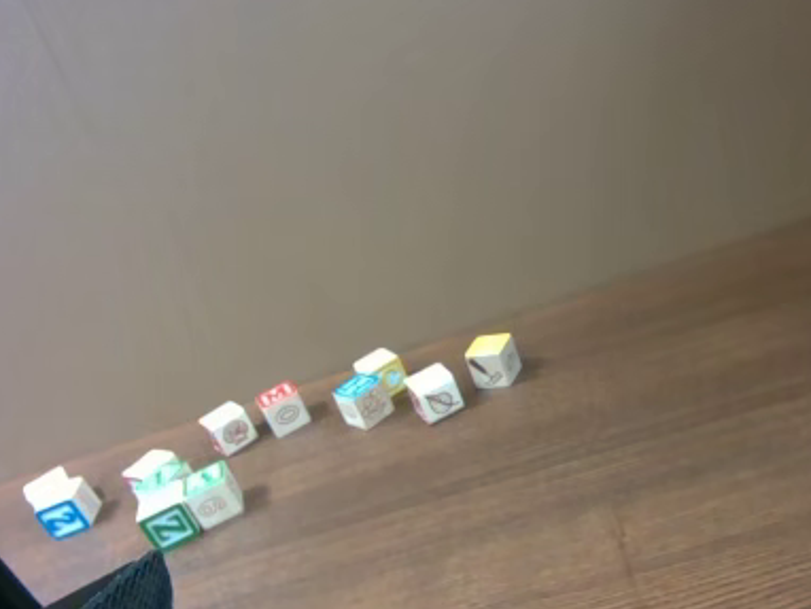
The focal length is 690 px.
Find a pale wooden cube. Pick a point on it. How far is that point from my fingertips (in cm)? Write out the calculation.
Where the fingertips would meet: at (500, 597), depth ≈ 9.5 cm
Pale wooden cube: at (436, 397), depth ≈ 50.5 cm
Ahead = object depth − fingertip depth = 50.5 − 9.5 = 41.0 cm
Right of the fingertips ≈ -4.8 cm
Down from the fingertips ≈ 0.4 cm
Total distance = √(ahead² + right² + down²) = √(41.0² + (-4.8)² + 0.4²) = 41.3 cm
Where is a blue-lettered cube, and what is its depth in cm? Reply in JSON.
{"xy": [64, 501], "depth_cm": 51.8}
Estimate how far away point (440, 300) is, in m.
0.628
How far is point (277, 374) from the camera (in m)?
0.643
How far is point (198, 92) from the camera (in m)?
0.533
